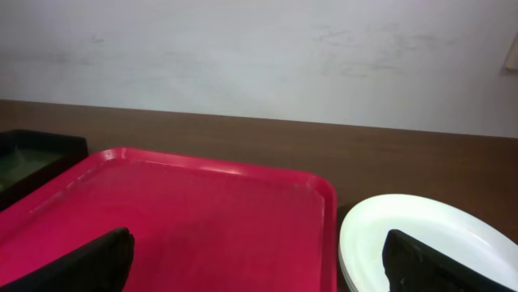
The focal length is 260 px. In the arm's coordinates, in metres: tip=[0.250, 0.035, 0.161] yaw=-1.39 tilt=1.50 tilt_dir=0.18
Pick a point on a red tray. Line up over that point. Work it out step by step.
Red tray: at (229, 221)
Spot straight below the gripper: below the picture
Offset right in the picture ≈ -0.037 m
Offset up in the picture ≈ 0.184 m
Picture right, in the arm's axes = (cos(yaw), sin(yaw)) = (cos(-1.39), sin(-1.39)) = (0.180, -0.984)
Picture up, in the arm's axes = (-sin(yaw), cos(yaw)) = (0.984, 0.180)
Move = offset right × picture right + offset up × picture up = -0.037 × (0.180, -0.984) + 0.184 × (0.984, 0.180) = (0.174, 0.070) m
New position = tip + move = (0.250, 0.035) + (0.174, 0.070) = (0.424, 0.105) m
Distance to move = √(0.174² + 0.070²) = 0.188 m
Lined up already (within 0.02 m)? 0.188 ≥ 0.02, so no
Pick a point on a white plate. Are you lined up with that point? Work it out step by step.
White plate: at (434, 222)
Spot straight below the gripper: below the picture
Offset right in the picture ≈ 0.214 m
Offset up in the picture ≈ 0.167 m
Picture right, in the arm's axes = (cos(yaw), sin(yaw)) = (cos(-1.39), sin(-1.39)) = (0.180, -0.984)
Picture up, in the arm's axes = (-sin(yaw), cos(yaw)) = (0.984, 0.180)
Move = offset right × picture right + offset up × picture up = 0.214 × (0.180, -0.984) + 0.167 × (0.984, 0.180) = (0.203, -0.181) m
New position = tip + move = (0.250, 0.035) + (0.203, -0.181) = (0.453, -0.146) m
Distance to move = √(0.203² + (-0.181)²) = 0.272 m
Lined up (within 0.02 m)? 0.272 ≥ 0.02, so no
